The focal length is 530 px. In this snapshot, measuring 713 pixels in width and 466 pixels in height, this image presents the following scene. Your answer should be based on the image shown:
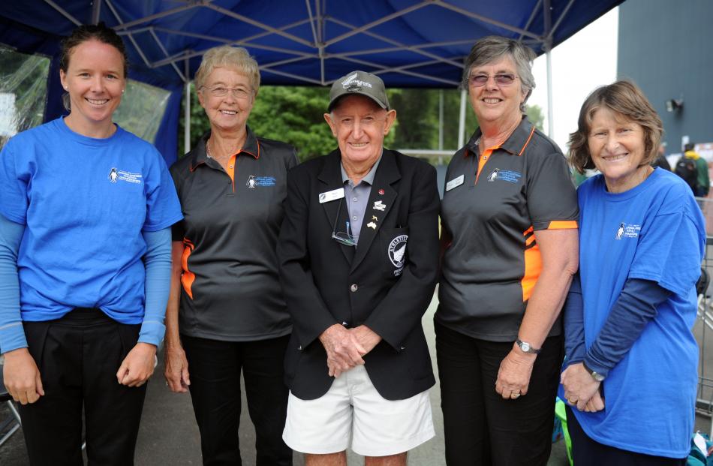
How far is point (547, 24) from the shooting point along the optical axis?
5.05m

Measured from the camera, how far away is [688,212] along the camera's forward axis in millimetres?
1801

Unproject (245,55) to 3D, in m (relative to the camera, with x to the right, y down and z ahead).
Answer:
(-0.53, -0.85, 2.54)

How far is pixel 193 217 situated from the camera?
2.44 metres

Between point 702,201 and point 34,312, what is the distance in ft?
13.9

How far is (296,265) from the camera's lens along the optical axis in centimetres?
211

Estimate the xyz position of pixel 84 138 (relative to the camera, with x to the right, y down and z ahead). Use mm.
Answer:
(-1051, -365, 2061)

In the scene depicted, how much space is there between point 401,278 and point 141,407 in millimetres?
1202

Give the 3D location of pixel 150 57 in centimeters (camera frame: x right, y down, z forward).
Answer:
(-223, -190, 577)

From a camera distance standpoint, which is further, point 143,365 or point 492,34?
point 492,34

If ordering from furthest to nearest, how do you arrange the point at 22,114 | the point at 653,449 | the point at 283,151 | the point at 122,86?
1. the point at 22,114
2. the point at 283,151
3. the point at 122,86
4. the point at 653,449

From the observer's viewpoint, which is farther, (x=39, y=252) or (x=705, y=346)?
(x=705, y=346)

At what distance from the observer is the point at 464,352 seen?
7.45 ft

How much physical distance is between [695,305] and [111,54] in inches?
92.8

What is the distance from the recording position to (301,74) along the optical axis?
22.3ft

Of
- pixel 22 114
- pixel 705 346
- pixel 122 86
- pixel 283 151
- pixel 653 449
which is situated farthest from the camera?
pixel 705 346

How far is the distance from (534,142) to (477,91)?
32cm

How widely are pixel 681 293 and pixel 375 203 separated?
1103mm

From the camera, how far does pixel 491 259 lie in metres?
2.13

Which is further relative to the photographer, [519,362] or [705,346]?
[705,346]

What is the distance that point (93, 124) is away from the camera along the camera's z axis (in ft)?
6.86

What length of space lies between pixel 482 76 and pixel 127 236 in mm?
1582

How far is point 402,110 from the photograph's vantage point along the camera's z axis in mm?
27234
